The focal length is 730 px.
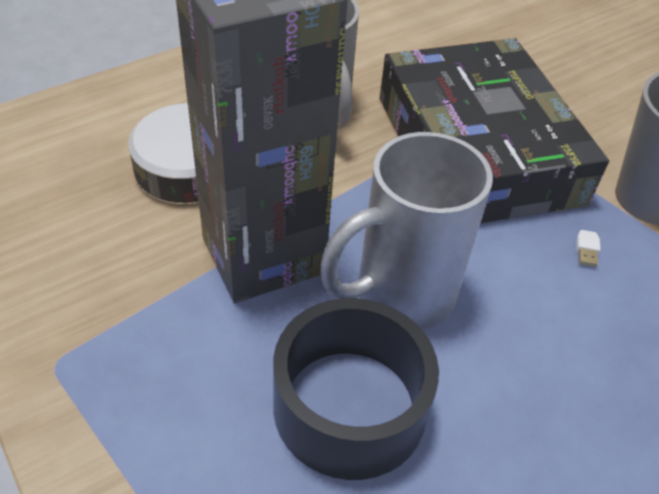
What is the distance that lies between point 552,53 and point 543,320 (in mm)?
321

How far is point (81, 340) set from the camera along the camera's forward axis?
1.518 ft

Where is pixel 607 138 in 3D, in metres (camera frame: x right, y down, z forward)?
(0.232, -0.091, 0.624)

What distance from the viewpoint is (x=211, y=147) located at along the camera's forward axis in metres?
0.409

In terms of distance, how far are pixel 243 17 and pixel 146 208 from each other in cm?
24.0

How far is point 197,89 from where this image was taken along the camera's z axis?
0.398m

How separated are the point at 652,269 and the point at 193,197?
13.10 inches

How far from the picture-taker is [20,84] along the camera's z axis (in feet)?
6.251

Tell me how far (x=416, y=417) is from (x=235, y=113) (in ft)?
0.602

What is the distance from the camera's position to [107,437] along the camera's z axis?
1.375ft

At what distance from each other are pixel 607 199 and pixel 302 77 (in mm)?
307

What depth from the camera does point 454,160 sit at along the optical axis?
1.475 feet

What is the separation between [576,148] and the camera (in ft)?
1.768

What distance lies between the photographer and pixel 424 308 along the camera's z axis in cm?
46.5

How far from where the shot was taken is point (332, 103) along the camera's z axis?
0.398 m

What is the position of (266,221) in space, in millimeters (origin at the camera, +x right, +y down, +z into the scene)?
(-38, -16, 442)

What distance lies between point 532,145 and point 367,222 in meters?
0.186

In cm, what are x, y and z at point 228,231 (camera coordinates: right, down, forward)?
(-6.0, -0.9, 43.4)
